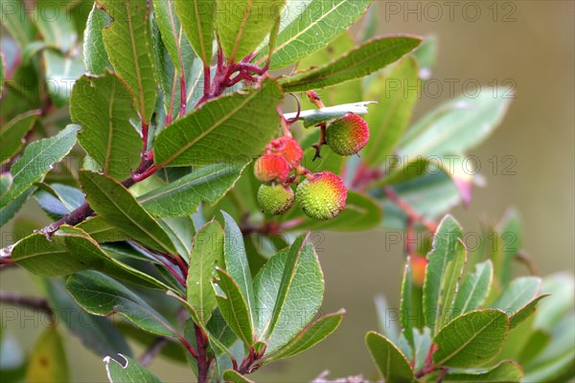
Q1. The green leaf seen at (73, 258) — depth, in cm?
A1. 37.3 centimeters from the camera.

